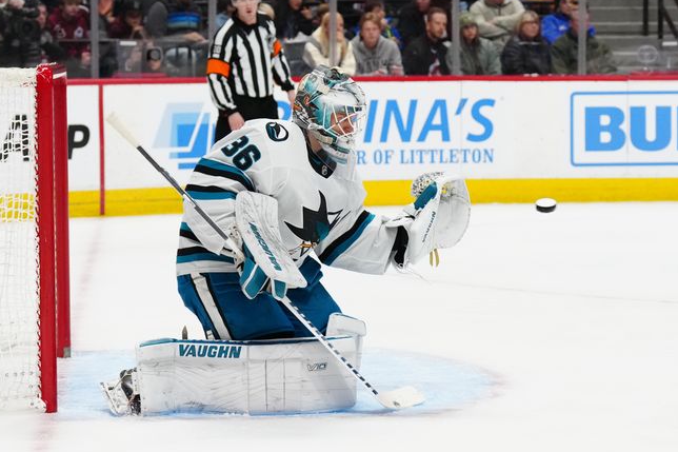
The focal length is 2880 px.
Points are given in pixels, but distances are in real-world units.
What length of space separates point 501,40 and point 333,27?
117 centimetres

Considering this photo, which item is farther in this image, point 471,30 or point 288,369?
point 471,30

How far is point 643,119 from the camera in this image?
17923 mm

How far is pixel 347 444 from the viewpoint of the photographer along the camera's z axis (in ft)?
20.8

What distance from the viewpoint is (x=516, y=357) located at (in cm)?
861

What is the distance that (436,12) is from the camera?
18.1 metres

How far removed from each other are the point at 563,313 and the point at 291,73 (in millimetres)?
7722

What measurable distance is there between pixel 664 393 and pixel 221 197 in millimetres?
1489

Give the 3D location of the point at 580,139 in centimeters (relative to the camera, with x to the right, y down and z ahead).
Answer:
(150, -54, 1797)

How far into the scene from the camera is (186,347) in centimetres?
687

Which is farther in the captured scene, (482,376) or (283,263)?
(482,376)

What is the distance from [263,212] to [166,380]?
0.55 meters

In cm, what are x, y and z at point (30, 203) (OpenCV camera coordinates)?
(-81, -6, 754)

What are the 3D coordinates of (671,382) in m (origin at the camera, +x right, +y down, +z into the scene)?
(0.90, 0.42, 7.81)

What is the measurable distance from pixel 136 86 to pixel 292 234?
9802 millimetres

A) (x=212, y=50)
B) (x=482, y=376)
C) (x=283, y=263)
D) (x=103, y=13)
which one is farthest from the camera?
(x=103, y=13)

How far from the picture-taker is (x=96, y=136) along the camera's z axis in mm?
16392

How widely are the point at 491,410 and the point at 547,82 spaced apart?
431 inches

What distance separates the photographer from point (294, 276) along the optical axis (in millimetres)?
6468

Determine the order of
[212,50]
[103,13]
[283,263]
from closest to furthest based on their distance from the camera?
1. [283,263]
2. [212,50]
3. [103,13]

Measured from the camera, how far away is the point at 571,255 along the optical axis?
13347 millimetres

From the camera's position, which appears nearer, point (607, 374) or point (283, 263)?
point (283, 263)

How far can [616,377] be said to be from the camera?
26.2ft
